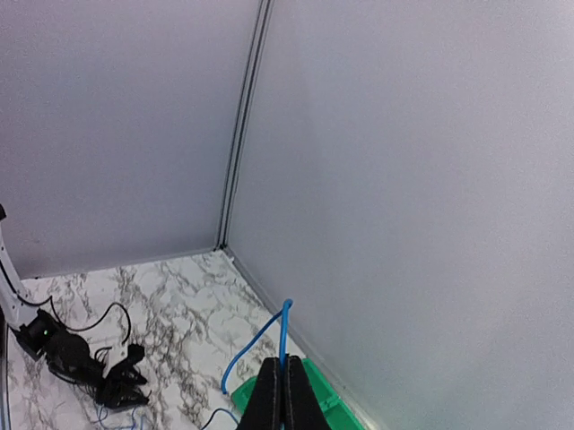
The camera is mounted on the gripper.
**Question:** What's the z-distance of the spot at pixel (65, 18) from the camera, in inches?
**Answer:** around 19.8 inches

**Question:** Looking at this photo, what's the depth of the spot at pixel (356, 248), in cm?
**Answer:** around 61.0 centimetres

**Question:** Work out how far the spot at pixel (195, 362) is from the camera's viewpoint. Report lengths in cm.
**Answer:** around 63.3 centimetres

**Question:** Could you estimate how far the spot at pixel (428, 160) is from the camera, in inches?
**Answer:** around 18.2 inches

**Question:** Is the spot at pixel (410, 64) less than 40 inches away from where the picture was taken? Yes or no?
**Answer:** yes

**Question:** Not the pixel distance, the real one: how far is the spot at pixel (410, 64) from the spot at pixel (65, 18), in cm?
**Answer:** around 75.3 centimetres

